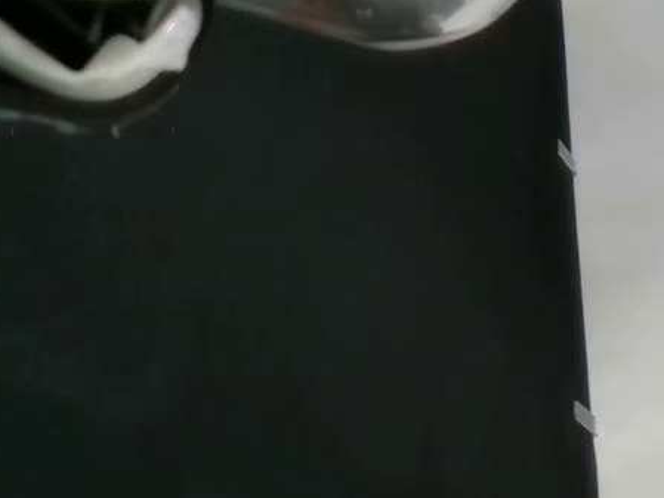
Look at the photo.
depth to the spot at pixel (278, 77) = 52.7 centimetres.
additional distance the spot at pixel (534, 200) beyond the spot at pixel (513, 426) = 15.9 centimetres.
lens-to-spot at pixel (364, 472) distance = 50.0 centimetres.
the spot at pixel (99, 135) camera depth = 40.0 centimetres.
